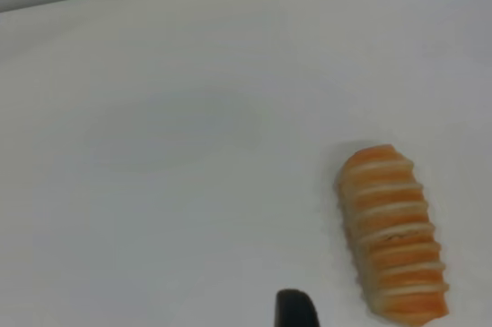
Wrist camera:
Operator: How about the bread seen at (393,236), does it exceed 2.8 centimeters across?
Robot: Yes.
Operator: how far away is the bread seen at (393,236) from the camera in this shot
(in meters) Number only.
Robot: 0.424
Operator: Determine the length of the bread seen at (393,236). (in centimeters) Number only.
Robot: 14.6
